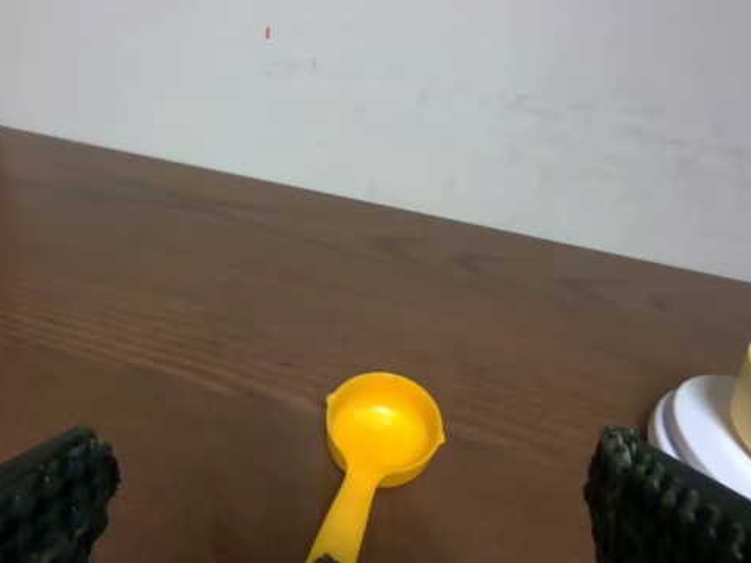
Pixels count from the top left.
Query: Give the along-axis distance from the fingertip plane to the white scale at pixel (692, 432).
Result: 0.157 m
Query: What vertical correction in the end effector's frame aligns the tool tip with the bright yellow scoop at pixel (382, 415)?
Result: 0.137 m down
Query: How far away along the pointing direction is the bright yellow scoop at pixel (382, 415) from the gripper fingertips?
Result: 0.171 m
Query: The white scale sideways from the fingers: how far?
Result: 0.197 m to the right
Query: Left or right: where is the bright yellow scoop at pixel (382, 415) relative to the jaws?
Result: right
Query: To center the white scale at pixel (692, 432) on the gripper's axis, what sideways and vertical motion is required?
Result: 0.197 m to the right, 0.138 m down
